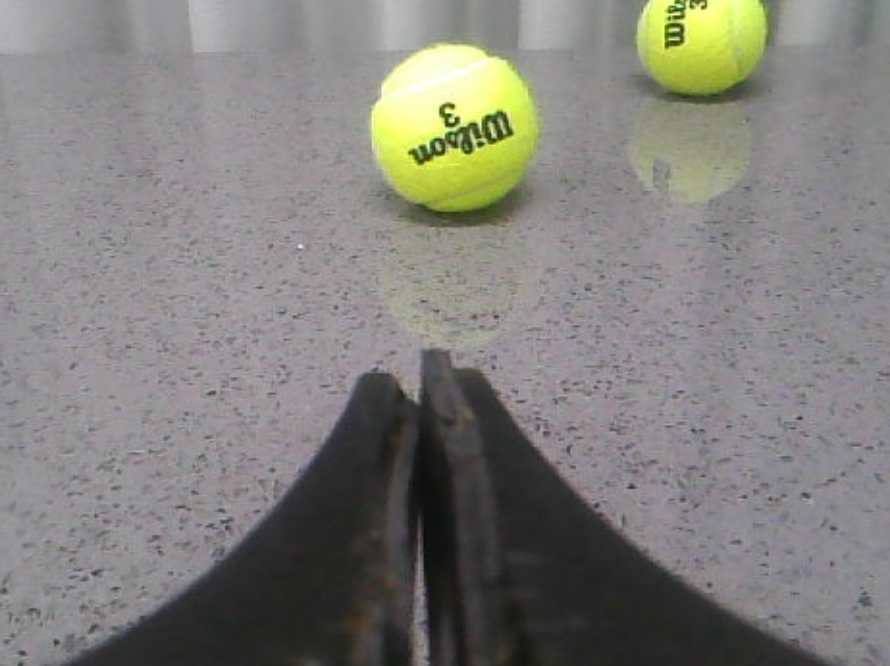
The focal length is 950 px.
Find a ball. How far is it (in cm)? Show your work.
Location: (704, 29)
Opposite edges: (636, 33), (765, 33)
Apparent size = 765 - 636 = 129 px
Physical size ≈ 6.6 cm
Depth = focal length · physical size / apparent size = 950 · 6.6 / 129 = 48.6 cm
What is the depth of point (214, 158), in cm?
45.7
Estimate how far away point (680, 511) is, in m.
0.221
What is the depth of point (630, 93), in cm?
54.5
